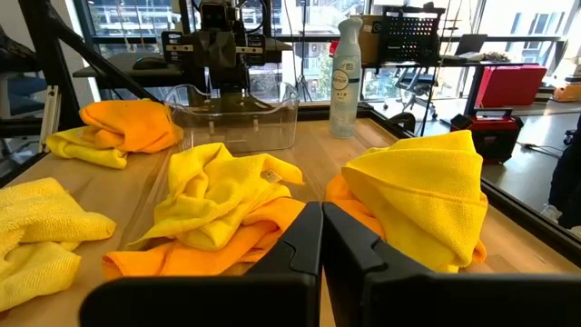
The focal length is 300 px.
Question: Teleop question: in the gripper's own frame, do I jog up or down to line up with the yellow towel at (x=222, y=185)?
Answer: down

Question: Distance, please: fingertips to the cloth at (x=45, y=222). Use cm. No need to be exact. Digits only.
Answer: 34

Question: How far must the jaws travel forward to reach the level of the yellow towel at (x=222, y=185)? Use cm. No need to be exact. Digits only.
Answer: 23

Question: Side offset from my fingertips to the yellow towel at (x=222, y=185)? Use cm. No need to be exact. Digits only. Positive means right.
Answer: -10

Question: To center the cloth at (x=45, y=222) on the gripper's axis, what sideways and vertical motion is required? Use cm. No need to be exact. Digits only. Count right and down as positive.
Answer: (-28, 11)

